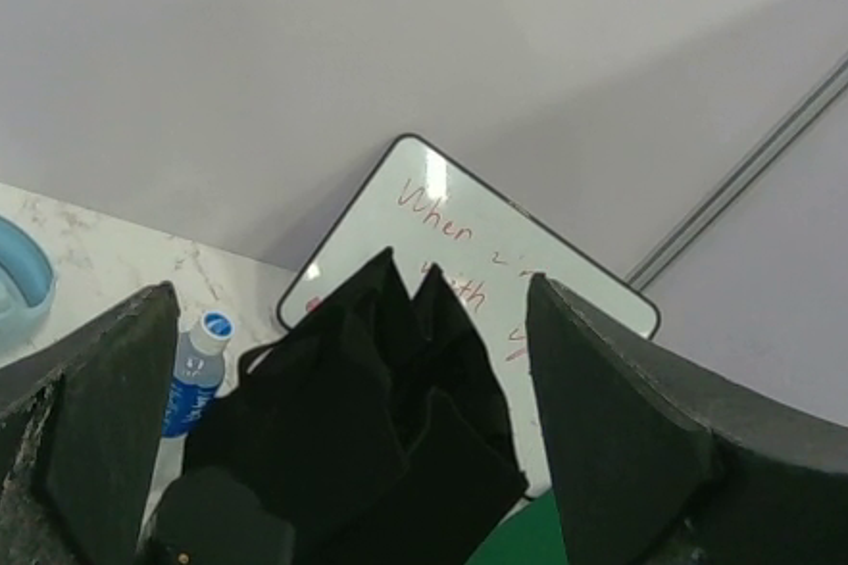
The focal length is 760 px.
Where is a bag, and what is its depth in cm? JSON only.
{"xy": [366, 425], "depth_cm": 52.5}
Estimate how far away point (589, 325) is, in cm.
11.4
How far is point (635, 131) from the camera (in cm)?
104.3
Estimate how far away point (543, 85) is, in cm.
96.7
